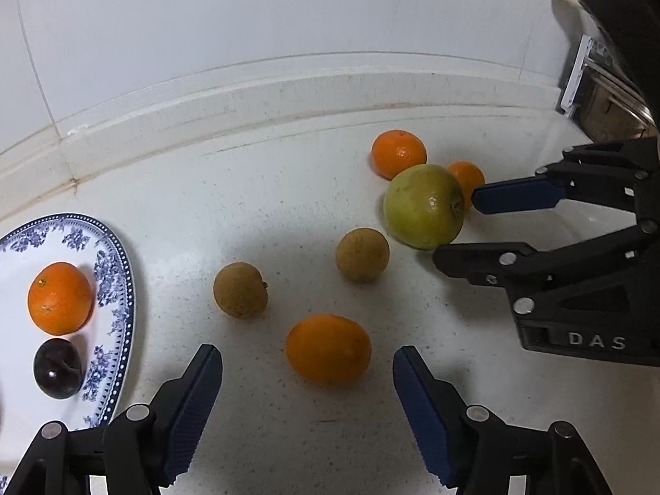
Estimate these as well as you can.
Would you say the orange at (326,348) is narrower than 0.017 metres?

Nope.

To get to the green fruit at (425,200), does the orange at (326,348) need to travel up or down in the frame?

Up.

